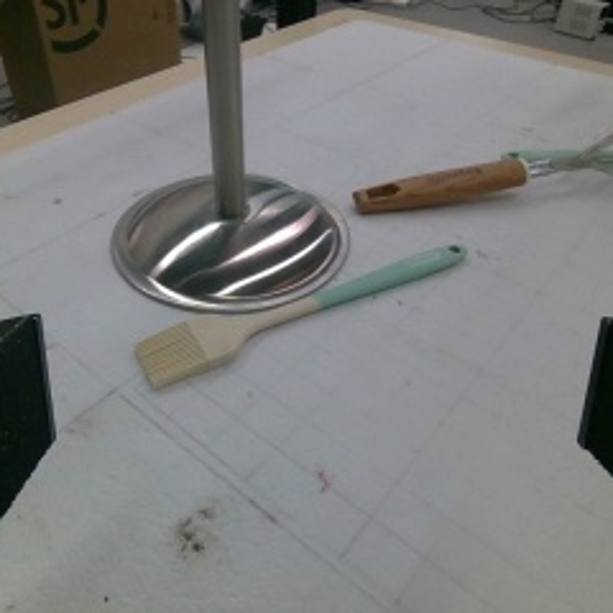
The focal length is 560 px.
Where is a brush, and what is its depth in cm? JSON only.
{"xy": [195, 346], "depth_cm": 27.3}
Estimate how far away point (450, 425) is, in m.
0.246
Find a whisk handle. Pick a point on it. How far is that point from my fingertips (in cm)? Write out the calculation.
Where the fingertips would meet: pixel (308, 343), depth ≈ 11.4 cm
Whisk handle: pixel (453, 185), depth ≈ 37.0 cm
Ahead = object depth - fingertip depth = 37.0 - 11.4 = 25.6 cm
Right of the fingertips ≈ 11.9 cm
Down from the fingertips ≈ -8.8 cm
Total distance = √(ahead² + right² + down²) = √(25.6² + 11.9² + (-8.8)²) = 29.6 cm
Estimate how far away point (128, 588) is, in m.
0.194
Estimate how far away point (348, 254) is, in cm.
33.9
